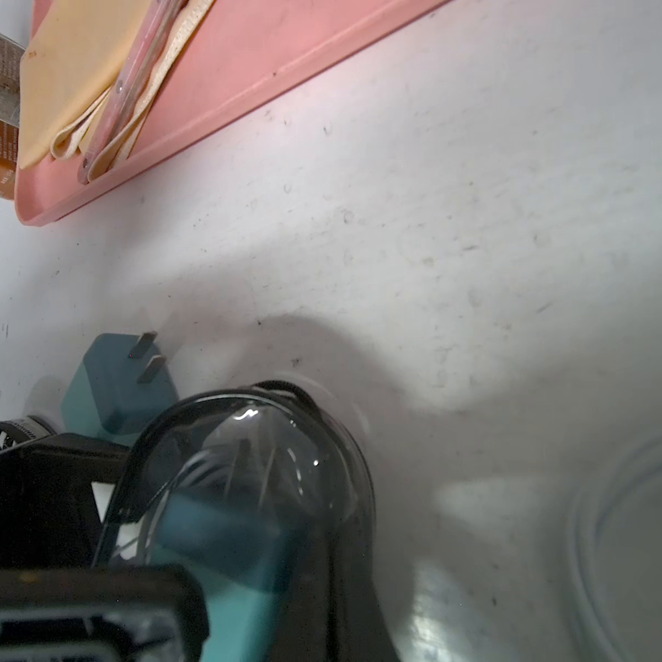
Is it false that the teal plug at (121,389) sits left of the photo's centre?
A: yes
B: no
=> B
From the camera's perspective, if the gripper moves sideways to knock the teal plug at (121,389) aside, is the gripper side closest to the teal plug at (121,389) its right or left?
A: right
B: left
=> B
